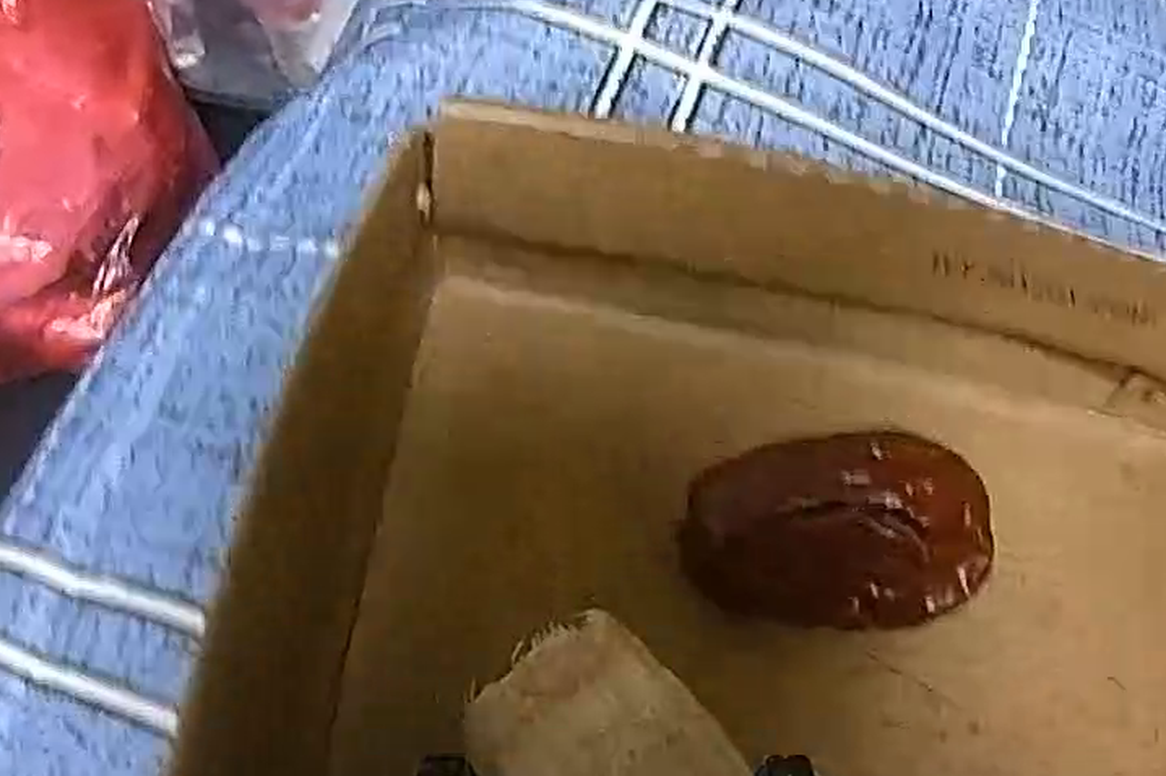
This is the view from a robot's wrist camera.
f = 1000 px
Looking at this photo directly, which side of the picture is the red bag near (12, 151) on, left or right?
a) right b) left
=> b
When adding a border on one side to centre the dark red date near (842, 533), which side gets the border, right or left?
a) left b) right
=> b
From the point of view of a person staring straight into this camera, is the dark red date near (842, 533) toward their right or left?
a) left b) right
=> a
